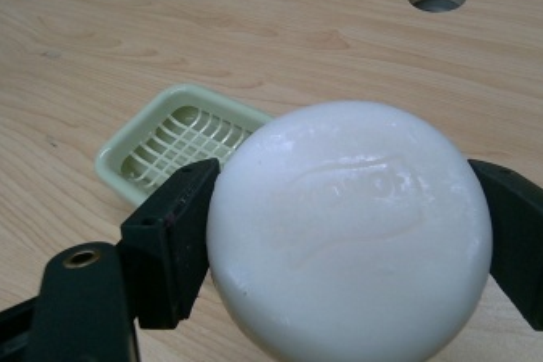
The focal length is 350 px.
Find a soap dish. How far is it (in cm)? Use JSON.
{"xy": [192, 124], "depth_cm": 23.6}
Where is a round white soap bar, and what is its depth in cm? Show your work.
Location: (348, 221)
Endpoints: (208, 231), (490, 231)
Size in the image = 490 - 208 = 282 px
Actual size ≈ 6.0 cm
Distance = focal length · actual size / size in the image = 350 · 6.0 / 282 = 7.4 cm
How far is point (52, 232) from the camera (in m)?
0.224
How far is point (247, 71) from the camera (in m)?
0.285
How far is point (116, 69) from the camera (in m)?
0.313
